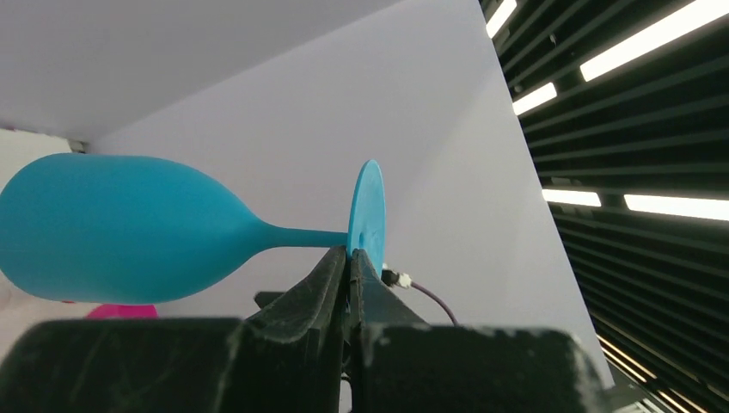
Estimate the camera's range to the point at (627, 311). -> 2.95 m.
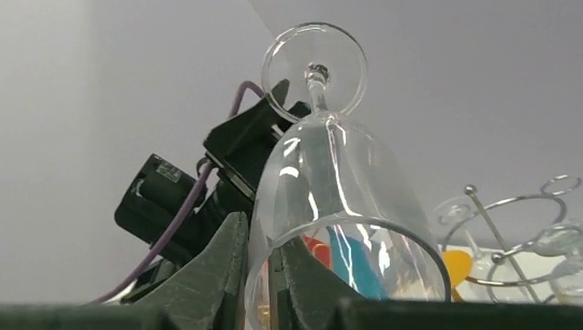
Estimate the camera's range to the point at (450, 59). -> 0.75 m.
